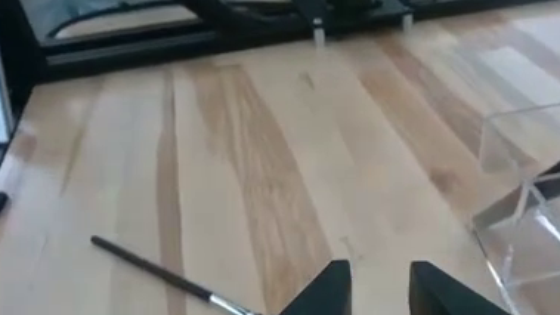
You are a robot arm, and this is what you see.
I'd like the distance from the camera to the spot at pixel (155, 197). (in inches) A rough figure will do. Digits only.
14
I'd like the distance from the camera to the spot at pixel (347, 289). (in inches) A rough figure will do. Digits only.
3
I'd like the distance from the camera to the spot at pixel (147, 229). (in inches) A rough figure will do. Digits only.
13
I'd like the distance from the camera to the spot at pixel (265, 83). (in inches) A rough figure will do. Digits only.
19
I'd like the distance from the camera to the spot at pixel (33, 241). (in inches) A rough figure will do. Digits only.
13
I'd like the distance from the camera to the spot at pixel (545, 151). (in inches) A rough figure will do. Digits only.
13
